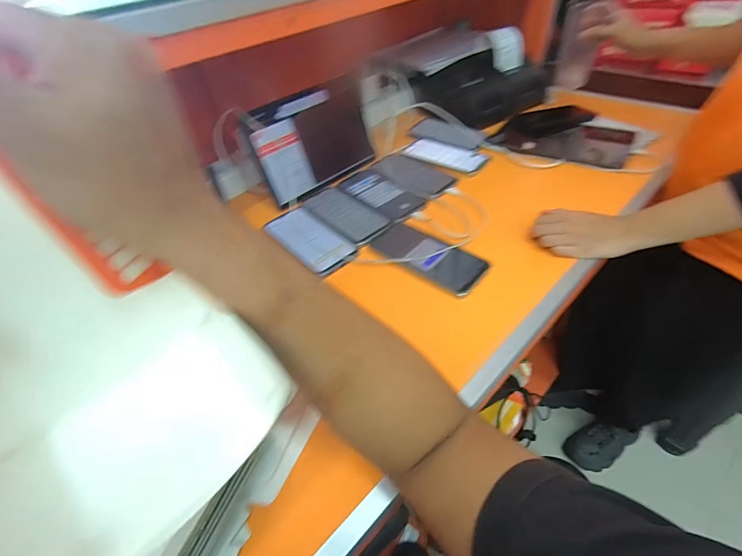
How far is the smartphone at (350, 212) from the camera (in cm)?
62.4
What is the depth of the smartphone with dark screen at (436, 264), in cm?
52.9
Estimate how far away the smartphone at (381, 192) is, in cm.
65.6
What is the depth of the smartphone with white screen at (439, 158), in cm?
73.4
